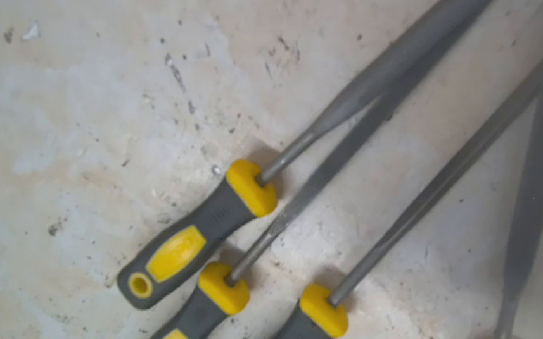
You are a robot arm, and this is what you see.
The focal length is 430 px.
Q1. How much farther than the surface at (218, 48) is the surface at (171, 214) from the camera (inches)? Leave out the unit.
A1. 0.9

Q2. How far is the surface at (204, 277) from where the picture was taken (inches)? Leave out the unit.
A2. 5.4

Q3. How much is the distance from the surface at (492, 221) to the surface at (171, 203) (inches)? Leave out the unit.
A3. 3.9

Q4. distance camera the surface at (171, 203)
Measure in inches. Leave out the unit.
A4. 5.8

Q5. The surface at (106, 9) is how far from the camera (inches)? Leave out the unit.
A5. 5.4

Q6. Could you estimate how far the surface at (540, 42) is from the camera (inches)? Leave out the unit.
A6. 3.7

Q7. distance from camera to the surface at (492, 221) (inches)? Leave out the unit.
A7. 4.2

